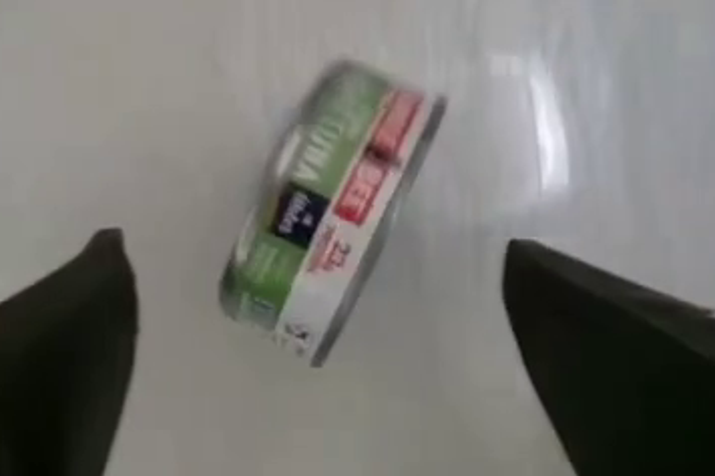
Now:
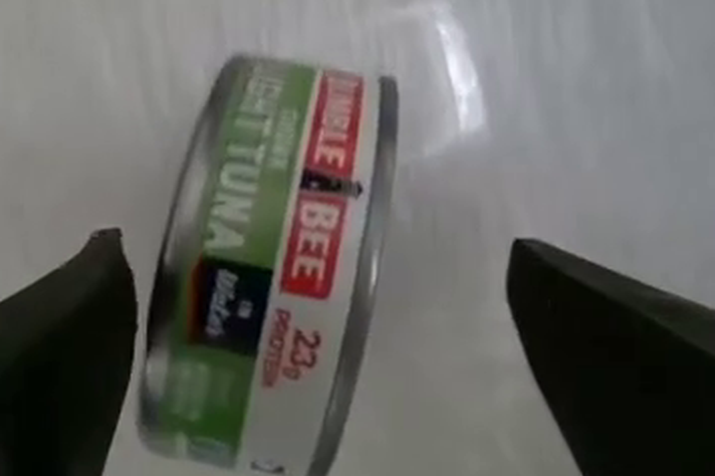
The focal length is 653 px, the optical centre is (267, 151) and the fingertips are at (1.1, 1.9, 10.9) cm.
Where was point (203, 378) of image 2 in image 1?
[271, 258]
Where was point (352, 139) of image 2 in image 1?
[404, 131]
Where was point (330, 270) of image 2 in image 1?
[367, 208]
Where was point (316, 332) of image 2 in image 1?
[348, 244]
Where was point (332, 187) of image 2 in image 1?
[382, 158]
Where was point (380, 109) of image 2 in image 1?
[430, 116]
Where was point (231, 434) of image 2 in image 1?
[279, 300]
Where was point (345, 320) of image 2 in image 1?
[368, 241]
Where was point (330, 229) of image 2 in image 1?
[373, 184]
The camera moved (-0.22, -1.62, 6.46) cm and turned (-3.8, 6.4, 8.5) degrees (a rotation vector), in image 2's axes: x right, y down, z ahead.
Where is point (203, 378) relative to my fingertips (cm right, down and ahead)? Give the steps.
Same point in image 1: (271, 258)
Lens distortion: small
Without the rotation = (271, 258) rotated by (3.8, -6.4, -8.5) degrees = (211, 218)
Disparity in y = 218 - 378 = -160 px
Pixels from centre = 218 - 151 = 67 px
Depth = (focal length * move down - pixels from centre * move ahead) / disparity = (653 * (-1.62) - 67 * 6.46) / (-160) = (-1057.86 - 432.82) / (-160) = -1490.68 / (-160) = 9.3 cm
Right of the camera = (x - centre x) * depth / focal length = (203 - 267) * 9.3 / 653 = -0.9 cm
Down from the camera = (y - centre y) * depth / focal length = (378 - 151) * 9.3 / 653 = 3.2 cm
Offset = (right, down, depth) - fingertips = (-0.9, 3.2, 9.3) - (1.1, 1.9, 10.9) = (-2.0, 1.3, -1.6) cm
Between the fingers? yes
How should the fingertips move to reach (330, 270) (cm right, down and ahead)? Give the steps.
Same point in image 1: (367, 208)
Lens distortion: small
Without the rotation = (367, 208) rotated by (3.8, -6.4, -8.5) degrees = (297, 154)
Disparity in y = 154 - 270 = -116 px
Pixels from centre = 154 - 151 = 3 px
Depth = (focal length * move down - pixels from centre * move ahead) / disparity = (653 * (-1.62) - 3 * 6.46) / (-116) = (-1057.86 - 19.38) / (-116) = -1077.24 / (-116) = 9.3 cm
Right of the camera = (x - centre x) * depth / focal length = (330 - 267) * 9.3 / 653 = 0.9 cm
Down from the camera = (y - centre y) * depth / focal length = (270 - 151) * 9.3 / 653 = 1.7 cm
Offset = (right, down, depth) - fingertips = (0.9, 1.7, 9.3) - (1.1, 1.9, 10.9) = (-0.2, -0.2, -1.6) cm
Between the fingers? yes
